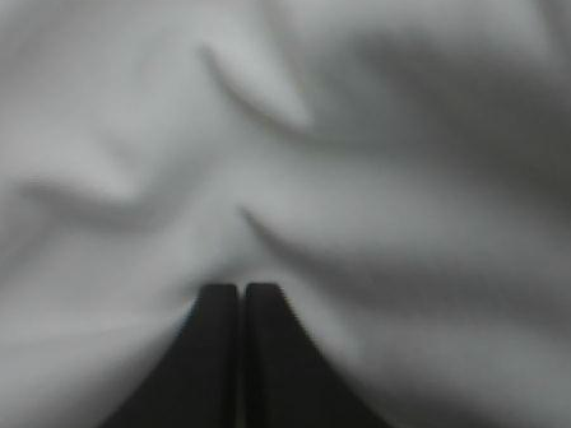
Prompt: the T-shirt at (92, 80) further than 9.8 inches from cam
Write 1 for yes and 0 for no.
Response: 0

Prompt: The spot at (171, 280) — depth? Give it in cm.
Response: Roughly 11.9 centimeters from the viewpoint.

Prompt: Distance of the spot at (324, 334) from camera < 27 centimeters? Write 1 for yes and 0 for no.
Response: 1

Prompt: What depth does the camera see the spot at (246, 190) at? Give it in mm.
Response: The camera is 121 millimeters from the spot at (246, 190).

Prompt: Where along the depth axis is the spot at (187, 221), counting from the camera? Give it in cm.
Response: Around 12.0 centimeters.

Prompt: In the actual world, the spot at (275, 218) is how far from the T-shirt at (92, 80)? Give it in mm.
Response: I'd say 44 millimeters.

